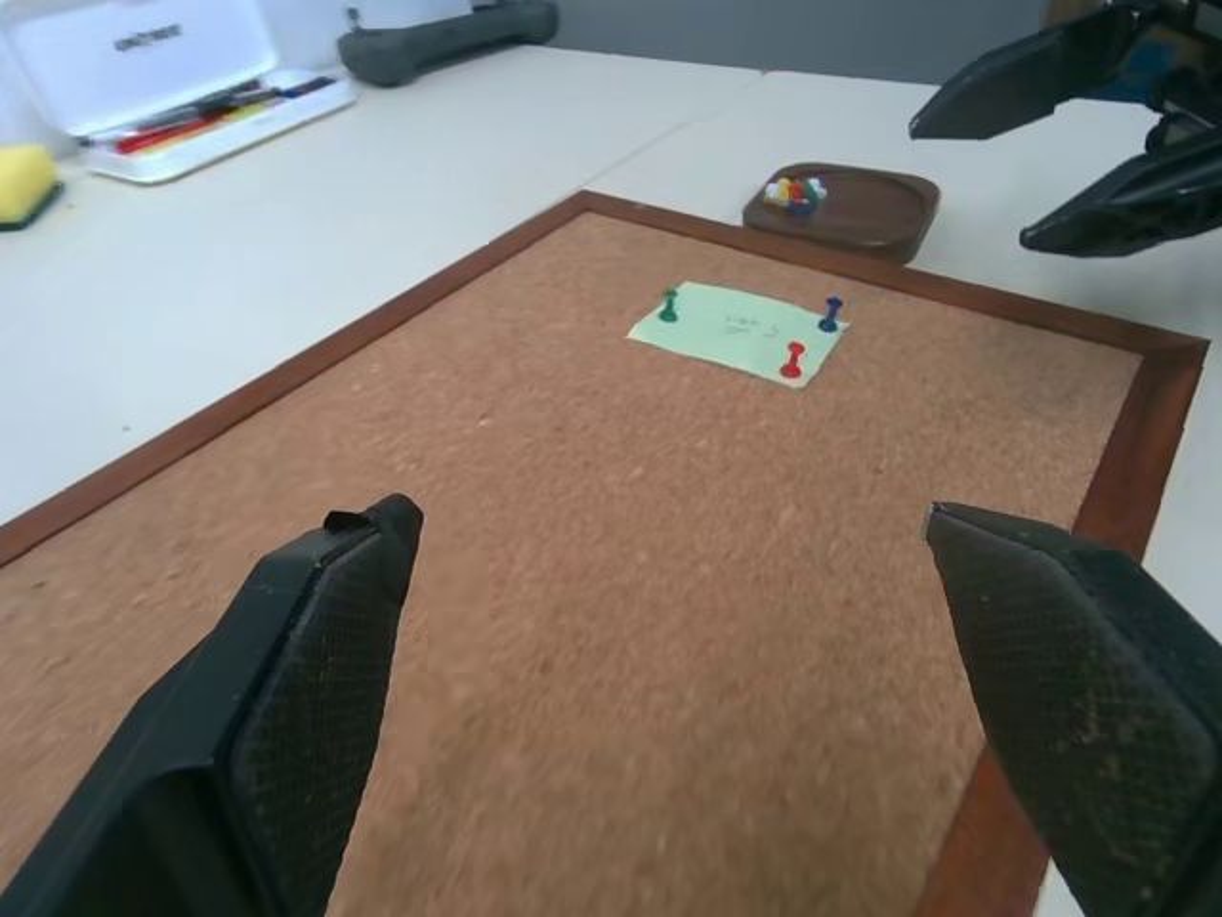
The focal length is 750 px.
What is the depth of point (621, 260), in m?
0.354
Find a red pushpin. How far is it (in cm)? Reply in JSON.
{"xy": [791, 371], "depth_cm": 27.3}
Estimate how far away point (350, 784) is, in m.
0.078
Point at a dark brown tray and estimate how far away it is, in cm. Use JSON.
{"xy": [875, 211], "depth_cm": 37.9}
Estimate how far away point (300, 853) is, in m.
0.066
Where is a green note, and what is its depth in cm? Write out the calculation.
Position in the image: (722, 325)
Edge pixels: (657, 305), (825, 356)
Apparent size = √((825 − 657)² + (356 − 305)²) = 176 px
Physical size ≈ 7.3 cm
Depth = focal length × physical size / apparent size = 750 × 7.3 / 176 = 31.1 cm
